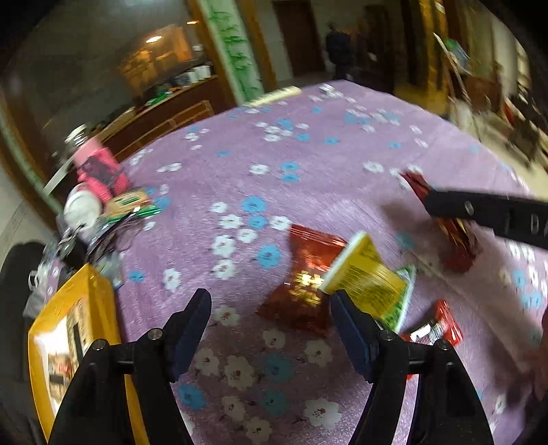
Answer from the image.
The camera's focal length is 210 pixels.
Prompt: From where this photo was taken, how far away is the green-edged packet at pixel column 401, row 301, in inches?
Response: It's about 4.5 inches away.

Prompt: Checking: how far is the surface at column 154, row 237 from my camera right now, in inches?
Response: Somewhere near 9.4 inches.

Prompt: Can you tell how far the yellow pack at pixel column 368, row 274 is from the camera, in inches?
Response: 4.8 inches, roughly.

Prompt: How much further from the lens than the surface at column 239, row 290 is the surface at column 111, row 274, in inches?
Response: That's about 1.9 inches.

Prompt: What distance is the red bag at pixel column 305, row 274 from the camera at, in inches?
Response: Close to 5.8 inches.

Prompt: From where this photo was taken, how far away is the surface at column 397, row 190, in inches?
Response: I'd say 7.8 inches.

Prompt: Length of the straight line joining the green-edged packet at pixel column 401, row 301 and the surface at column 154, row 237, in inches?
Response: approx 10.5 inches

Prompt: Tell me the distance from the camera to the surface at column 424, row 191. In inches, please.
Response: Somewhere near 4.7 inches.

